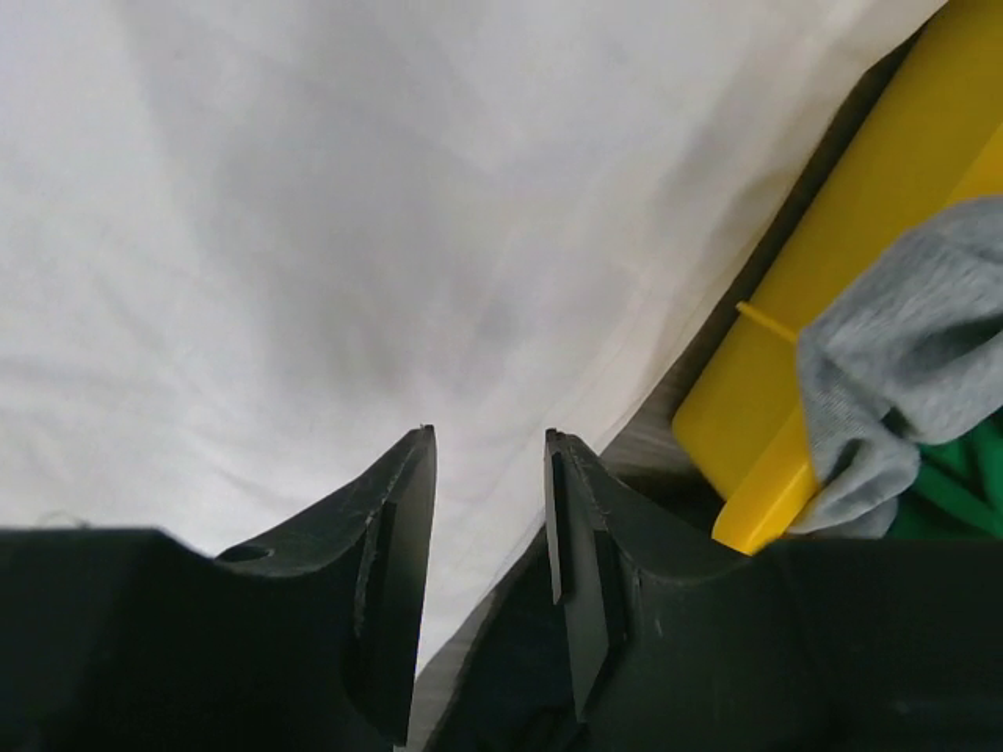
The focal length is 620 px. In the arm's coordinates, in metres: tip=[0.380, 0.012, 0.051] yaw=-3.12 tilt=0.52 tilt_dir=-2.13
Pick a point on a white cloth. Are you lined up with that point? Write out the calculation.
White cloth: pixel (307, 227)
Going straight down, the gripper lands at: (458, 386)
Gap right in the image ≈ -0.037 m
Gap up in the image ≈ 0.049 m
Image right, in the arm's axes = (cos(yaw), sin(yaw)) = (cos(-3.12), sin(-3.12)) = (-1.000, -0.022)
Image up, in the arm's axes = (-sin(yaw), cos(yaw)) = (0.022, -1.000)
Move = gap right × image right + gap up × image up = -0.037 × (-1.000, -0.022) + 0.049 × (0.022, -1.000) = (0.038, -0.048) m
Target = tip + move = (0.380, 0.012) + (0.038, -0.048) = (0.418, -0.036) m
Distance to move = √(0.038² + (-0.048)²) = 0.061 m
Lined up (within 0.02 m)? 0.061 ≥ 0.02, so no
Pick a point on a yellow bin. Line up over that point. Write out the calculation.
Yellow bin: pixel (925, 152)
Going straight down, the gripper lands at: (458, 386)
Gap right in the image ≈ 0.111 m
Gap up in the image ≈ 0.067 m
Image right, in the arm's axes = (cos(yaw), sin(yaw)) = (cos(-3.12), sin(-3.12)) = (-1.000, -0.022)
Image up, in the arm's axes = (-sin(yaw), cos(yaw)) = (0.022, -1.000)
Move = gap right × image right + gap up × image up = 0.111 × (-1.000, -0.022) + 0.067 × (0.022, -1.000) = (-0.110, -0.069) m
Target = tip + move = (0.380, 0.012) + (-0.110, -0.069) = (0.270, -0.057) m
Distance to move = √((-0.110)² + (-0.069)²) = 0.130 m
Lined up before moving (within 0.02 m)? 0.130 ≥ 0.02, so no
